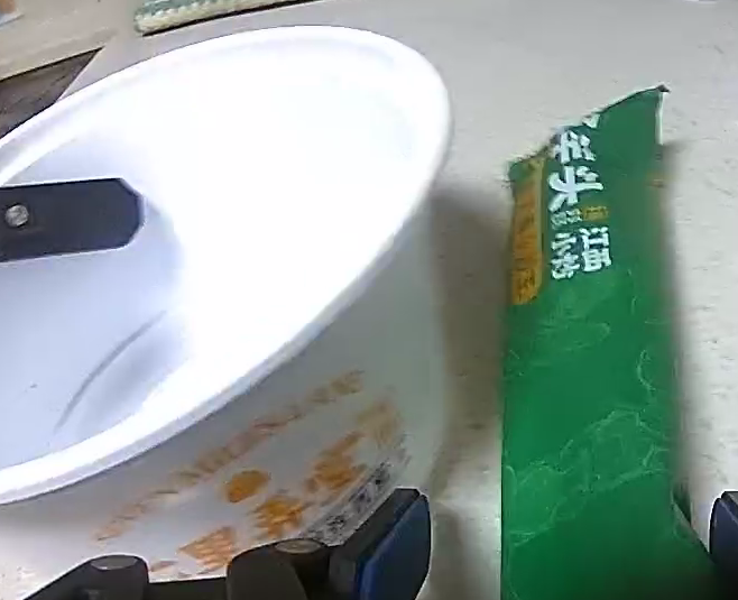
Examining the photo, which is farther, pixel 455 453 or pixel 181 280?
pixel 181 280

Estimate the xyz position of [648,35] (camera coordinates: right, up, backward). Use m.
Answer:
(0.115, 0.114, -0.328)

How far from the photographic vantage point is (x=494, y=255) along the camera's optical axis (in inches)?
9.63

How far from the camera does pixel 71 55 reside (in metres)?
0.566

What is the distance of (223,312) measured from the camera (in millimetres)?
229

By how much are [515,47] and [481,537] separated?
0.238 meters

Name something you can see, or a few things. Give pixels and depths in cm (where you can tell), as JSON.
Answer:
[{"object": "white paper bowl", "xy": [108, 270], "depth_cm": 22.4}, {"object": "long green snack wrapper", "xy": [596, 405]}]

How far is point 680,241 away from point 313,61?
0.115m

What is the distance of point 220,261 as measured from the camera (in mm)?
229

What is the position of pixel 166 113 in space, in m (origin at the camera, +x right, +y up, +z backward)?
(-0.056, 0.049, -0.217)

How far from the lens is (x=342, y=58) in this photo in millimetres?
186

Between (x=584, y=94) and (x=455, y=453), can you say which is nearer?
(x=455, y=453)

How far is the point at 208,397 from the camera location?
0.111 meters

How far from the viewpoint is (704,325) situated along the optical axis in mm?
201

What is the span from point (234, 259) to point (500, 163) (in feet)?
0.343

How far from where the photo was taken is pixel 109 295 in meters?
0.225

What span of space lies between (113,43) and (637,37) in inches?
13.36

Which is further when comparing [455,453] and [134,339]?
[134,339]
